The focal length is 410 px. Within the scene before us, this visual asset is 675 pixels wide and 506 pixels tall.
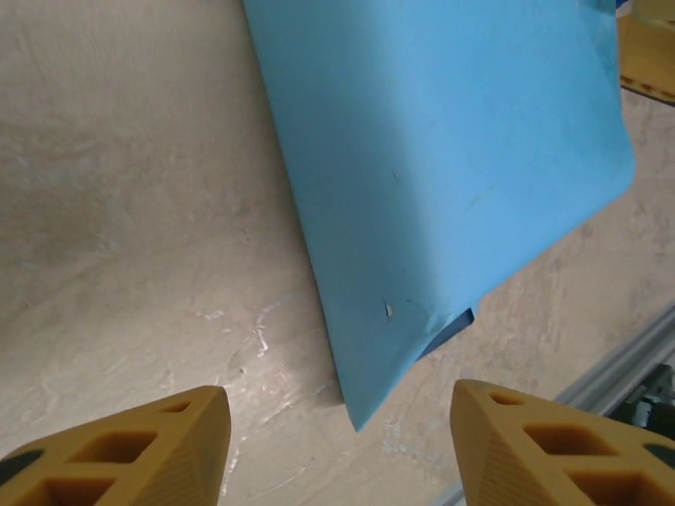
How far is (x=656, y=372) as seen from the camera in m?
0.461

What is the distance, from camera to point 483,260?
13.4cm

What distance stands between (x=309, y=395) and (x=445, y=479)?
0.122 m

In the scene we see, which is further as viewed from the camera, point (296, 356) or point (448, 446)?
point (448, 446)

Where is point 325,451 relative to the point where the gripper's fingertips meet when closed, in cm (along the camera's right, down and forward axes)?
(-0.4, 5.9, 9.6)

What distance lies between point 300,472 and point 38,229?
0.142 metres

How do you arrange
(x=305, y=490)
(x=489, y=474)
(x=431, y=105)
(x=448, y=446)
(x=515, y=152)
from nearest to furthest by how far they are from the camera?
(x=489, y=474) → (x=431, y=105) → (x=515, y=152) → (x=305, y=490) → (x=448, y=446)

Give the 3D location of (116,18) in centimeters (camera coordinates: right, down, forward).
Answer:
(-7.1, -7.6, 13.3)

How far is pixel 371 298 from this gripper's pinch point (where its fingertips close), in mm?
53

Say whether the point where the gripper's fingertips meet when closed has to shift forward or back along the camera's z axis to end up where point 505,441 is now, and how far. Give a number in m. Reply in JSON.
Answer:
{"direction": "back", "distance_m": 0.028}

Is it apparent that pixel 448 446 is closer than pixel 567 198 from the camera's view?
No

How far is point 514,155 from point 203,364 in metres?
0.135

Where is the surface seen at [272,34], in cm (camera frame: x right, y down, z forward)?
(-2.1, -7.6, 14.3)

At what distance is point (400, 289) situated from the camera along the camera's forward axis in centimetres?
13.0

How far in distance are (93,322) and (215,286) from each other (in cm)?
4.2

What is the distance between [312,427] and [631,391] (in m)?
0.405

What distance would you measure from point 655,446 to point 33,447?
0.322 feet

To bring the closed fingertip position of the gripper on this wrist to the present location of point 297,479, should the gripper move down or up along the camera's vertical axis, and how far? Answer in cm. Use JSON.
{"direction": "down", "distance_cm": 6.8}

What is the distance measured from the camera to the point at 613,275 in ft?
1.259

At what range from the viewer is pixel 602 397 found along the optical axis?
1.255 ft

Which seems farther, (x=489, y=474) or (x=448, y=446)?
(x=448, y=446)

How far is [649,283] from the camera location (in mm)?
444

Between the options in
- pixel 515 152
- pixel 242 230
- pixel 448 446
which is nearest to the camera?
pixel 515 152

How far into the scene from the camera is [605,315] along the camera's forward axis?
37.7cm

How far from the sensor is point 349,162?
5.09 inches

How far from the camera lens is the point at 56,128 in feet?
0.408

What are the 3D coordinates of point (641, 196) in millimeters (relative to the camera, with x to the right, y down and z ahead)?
(320, -56, 421)
